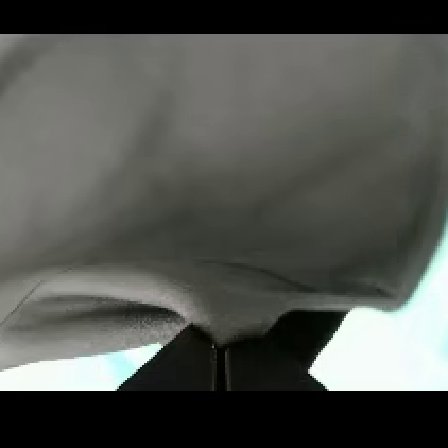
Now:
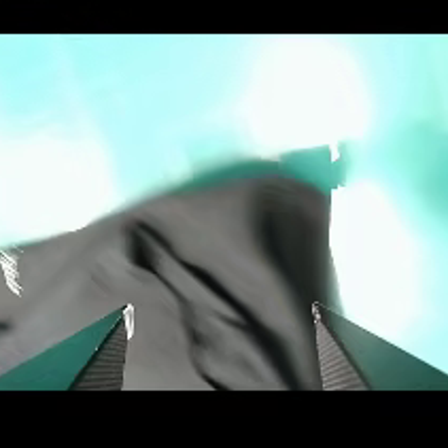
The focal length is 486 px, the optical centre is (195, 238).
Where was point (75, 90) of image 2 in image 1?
out of view
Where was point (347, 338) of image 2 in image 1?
on the gripper
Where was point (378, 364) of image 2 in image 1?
on the gripper
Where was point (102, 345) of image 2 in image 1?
on the gripper
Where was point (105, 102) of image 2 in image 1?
out of view
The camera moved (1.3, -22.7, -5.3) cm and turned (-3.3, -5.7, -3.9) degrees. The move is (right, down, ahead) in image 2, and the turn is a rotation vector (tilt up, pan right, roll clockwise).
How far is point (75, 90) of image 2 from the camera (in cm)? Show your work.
Same point in image 1: out of view, so can't triangulate
Depth ~ 27.5 cm
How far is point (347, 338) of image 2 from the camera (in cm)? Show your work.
Same point in image 1: it moves with the camera, so can't triangulate
Depth ~ 13.5 cm
